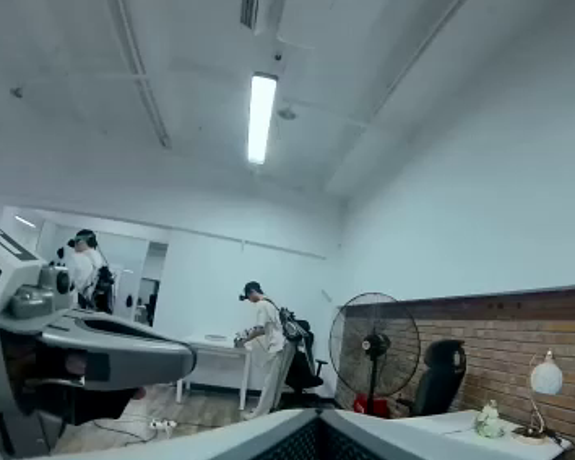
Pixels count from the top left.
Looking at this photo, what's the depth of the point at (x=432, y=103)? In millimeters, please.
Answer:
The depth is 1963 mm.
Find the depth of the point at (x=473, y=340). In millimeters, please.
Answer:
Looks like 1166 mm.
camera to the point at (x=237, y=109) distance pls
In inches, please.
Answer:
The camera is 114.7 in from the point at (x=237, y=109).
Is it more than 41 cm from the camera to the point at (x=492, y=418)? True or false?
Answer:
True.
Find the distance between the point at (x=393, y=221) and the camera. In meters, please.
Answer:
2.340 m or so.
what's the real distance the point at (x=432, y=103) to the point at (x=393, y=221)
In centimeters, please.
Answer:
Around 116.5 cm.
